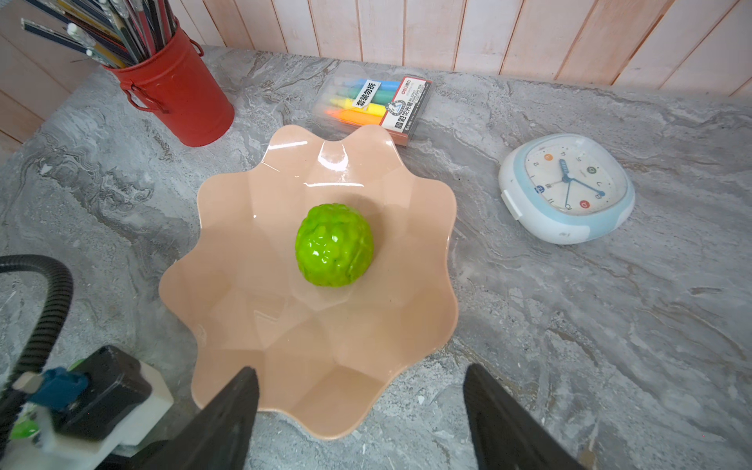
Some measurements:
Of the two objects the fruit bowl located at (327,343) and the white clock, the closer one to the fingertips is the fruit bowl.
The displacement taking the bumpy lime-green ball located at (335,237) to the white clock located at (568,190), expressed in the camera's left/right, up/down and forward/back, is 8.1 inches to the right, 1.5 inches up and 0.9 inches forward.
